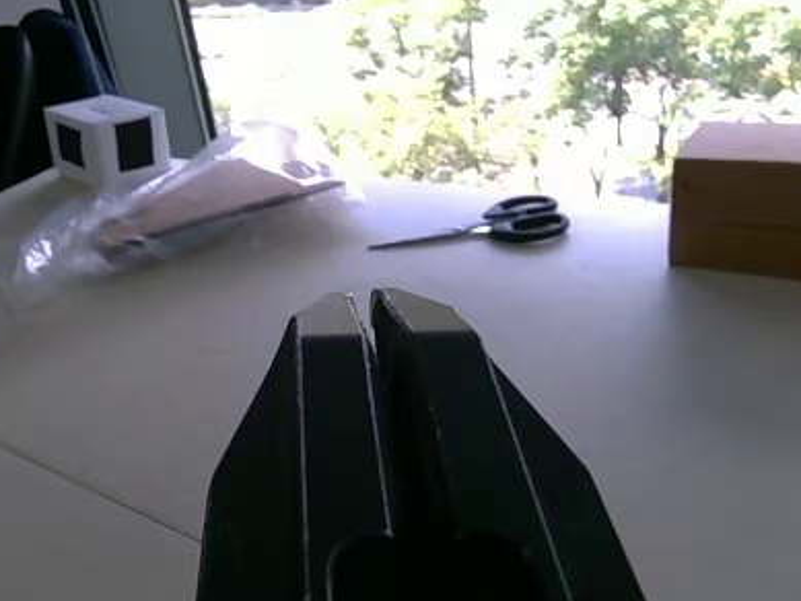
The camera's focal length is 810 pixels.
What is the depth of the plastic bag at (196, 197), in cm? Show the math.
Actual span ≈ 26.8 cm
Endpoints: (14, 265), (325, 150)
Span in the image = √((325 − 14)² + (265 − 150)²) = 332 px
Distance = focal length × actual span / span in the image = 810 × 26.8 / 332 = 65.4 cm
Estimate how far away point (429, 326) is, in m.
0.082
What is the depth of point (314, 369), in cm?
7.6
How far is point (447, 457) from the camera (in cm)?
6.5
